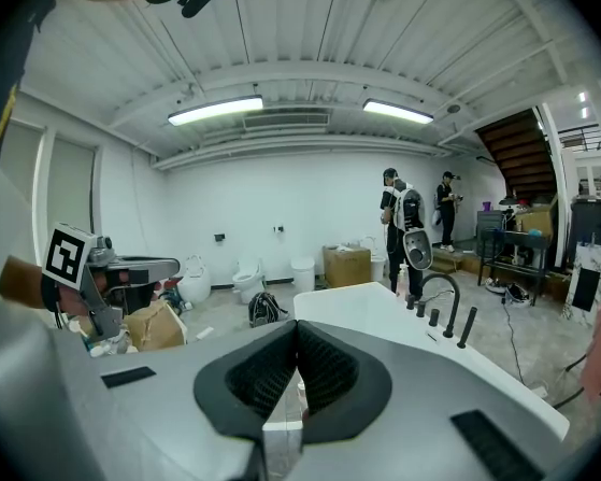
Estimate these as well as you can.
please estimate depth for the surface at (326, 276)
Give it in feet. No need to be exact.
10
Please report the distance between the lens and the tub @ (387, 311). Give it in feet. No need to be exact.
3
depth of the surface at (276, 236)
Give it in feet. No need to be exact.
10
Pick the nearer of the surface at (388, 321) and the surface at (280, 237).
surface at (388, 321)
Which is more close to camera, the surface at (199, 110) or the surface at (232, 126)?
surface at (199, 110)
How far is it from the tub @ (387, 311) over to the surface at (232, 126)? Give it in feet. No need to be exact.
11
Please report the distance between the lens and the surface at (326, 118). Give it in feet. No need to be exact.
7
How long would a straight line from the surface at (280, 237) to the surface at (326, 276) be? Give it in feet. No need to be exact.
4
